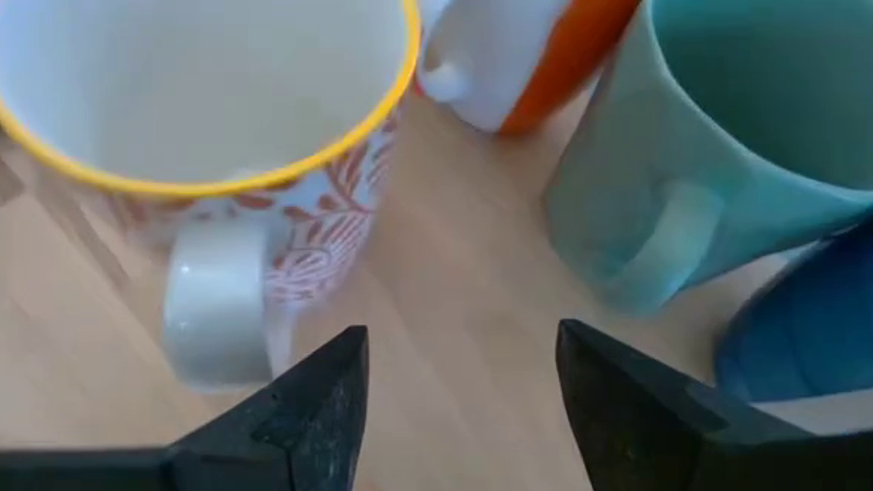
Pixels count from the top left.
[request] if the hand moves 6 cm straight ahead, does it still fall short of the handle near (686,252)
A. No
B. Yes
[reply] A.
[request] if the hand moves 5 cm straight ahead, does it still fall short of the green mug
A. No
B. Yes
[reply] A.
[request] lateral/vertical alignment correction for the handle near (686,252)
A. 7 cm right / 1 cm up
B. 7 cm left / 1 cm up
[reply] A.
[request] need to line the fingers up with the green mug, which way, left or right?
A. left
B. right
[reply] B.
